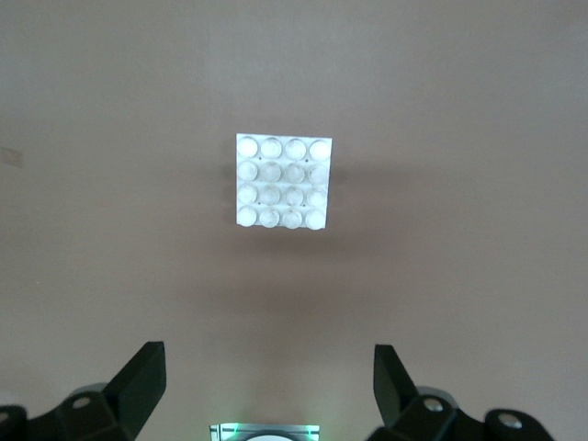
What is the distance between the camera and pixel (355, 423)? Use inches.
24.8 in
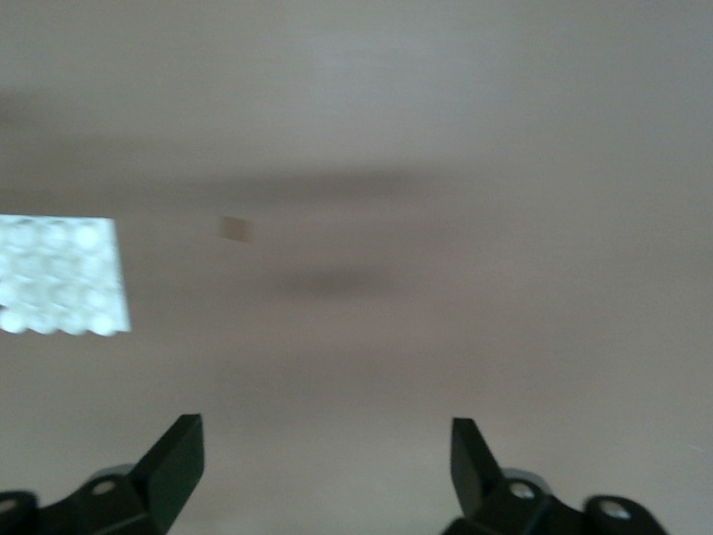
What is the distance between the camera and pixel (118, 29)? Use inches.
15.0 in
